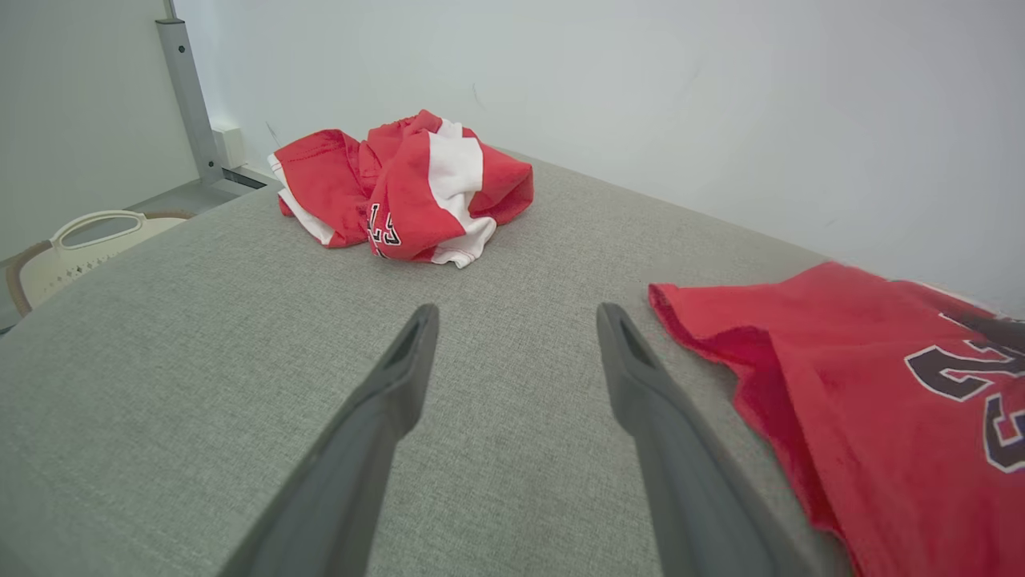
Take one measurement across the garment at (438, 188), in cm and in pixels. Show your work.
Real span ~ 21.9 cm
Opposite edges: (270, 164), (530, 202)
Apparent span = sqrt((530 - 270)**2 + (202 - 164)**2) = 263 px
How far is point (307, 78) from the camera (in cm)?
70.6
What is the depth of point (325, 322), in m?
0.23
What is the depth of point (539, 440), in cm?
19.2
